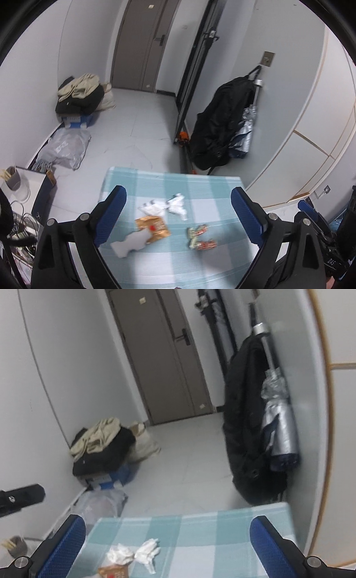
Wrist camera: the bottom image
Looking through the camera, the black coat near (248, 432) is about 48.4 centimetres away.
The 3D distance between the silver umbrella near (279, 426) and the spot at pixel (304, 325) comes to 21.8 centimetres.
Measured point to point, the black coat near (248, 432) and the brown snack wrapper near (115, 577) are 42.0 centimetres apart.
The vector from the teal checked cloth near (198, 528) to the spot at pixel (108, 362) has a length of 211.6 centimetres.
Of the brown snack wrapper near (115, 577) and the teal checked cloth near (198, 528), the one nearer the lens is the brown snack wrapper.
